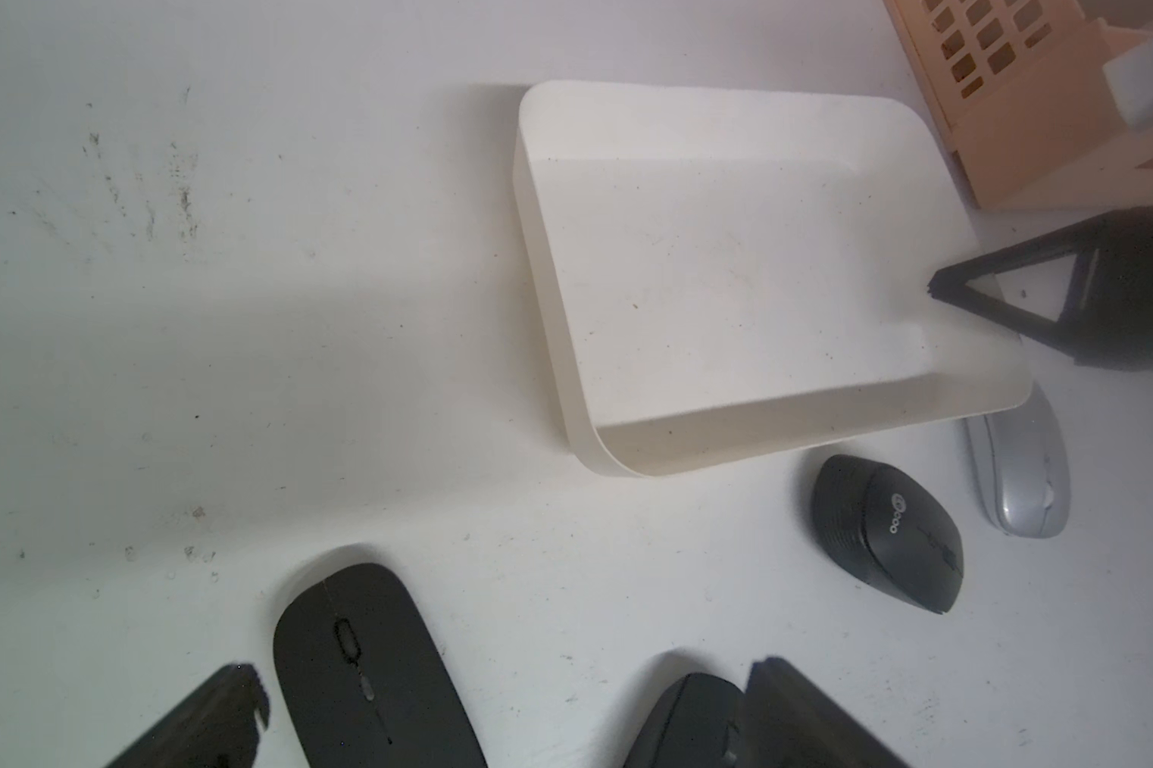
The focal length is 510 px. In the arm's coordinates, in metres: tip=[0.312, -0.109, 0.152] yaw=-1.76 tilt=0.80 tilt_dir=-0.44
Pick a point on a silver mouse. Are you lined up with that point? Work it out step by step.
Silver mouse: at (1020, 469)
Spot straight below the gripper: (432, 615)
Gap right in the picture ≈ 0.352 m
Gap up in the picture ≈ 0.070 m
Picture right, in the arm's axes = (cos(yaw), sin(yaw)) = (cos(-1.76), sin(-1.76)) = (-0.188, -0.982)
Picture up, in the arm's axes = (-sin(yaw), cos(yaw)) = (0.982, -0.188)
Move = gap right * picture right + gap up * picture up = 0.352 * (-0.188, -0.982) + 0.070 * (0.982, -0.188) = (0.003, -0.359) m
Goal = tip + move = (0.312, -0.109) + (0.003, -0.359) = (0.315, -0.468) m
Length of the move = sqrt(0.003^2 + (-0.359)^2) = 0.359 m
Lined up (within 0.02 m)? 0.359 >= 0.02, so no
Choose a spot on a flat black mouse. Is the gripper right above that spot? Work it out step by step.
Flat black mouse: at (380, 710)
Spot straight below the gripper: (432, 615)
Gap right in the picture ≈ -0.020 m
Gap up in the picture ≈ -0.029 m
Picture right, in the arm's axes = (cos(yaw), sin(yaw)) = (cos(-1.76), sin(-1.76)) = (-0.188, -0.982)
Picture up, in the arm's axes = (-sin(yaw), cos(yaw)) = (0.982, -0.188)
Move = gap right * picture right + gap up * picture up = -0.020 * (-0.188, -0.982) + (-0.029) * (0.982, -0.188) = (-0.025, 0.025) m
Goal = tip + move = (0.312, -0.109) + (-0.025, 0.025) = (0.287, -0.084) m
Length of the move = sqrt((-0.025)^2 + 0.025^2) = 0.035 m
Lined up (within 0.02 m)? 0.035 >= 0.02, so no
